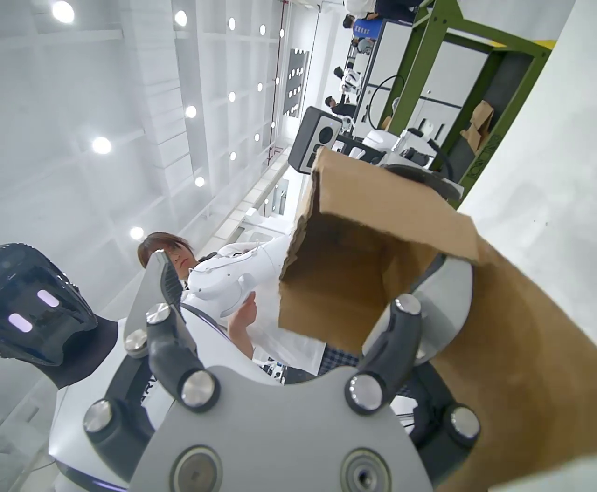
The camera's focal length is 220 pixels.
pixel <310, 34> z-depth (feet)	16.9
nearest to cam (pixel <118, 133>|pixel <205, 461>)	pixel <205, 461>
pixel of the open carton	<373, 210>
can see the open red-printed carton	false
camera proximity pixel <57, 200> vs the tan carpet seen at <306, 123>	no tan carpet in this image
